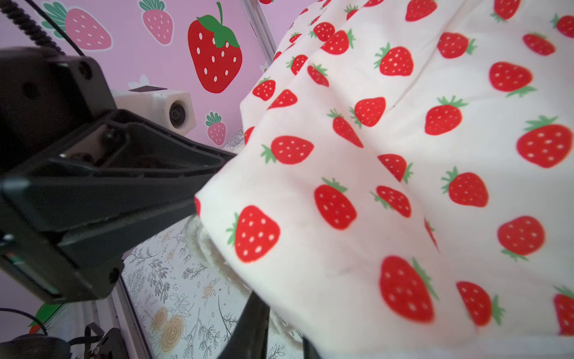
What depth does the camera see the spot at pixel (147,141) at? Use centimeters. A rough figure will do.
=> Maybe 11 cm.
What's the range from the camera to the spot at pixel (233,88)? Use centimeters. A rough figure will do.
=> It's about 62 cm away.
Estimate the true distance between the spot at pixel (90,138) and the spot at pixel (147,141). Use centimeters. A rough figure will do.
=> Best guess: 2 cm.
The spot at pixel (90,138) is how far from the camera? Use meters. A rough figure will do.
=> Looks like 0.09 m.
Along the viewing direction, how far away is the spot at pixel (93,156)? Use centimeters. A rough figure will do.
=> 9 cm, roughly.
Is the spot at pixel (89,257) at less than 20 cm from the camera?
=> yep
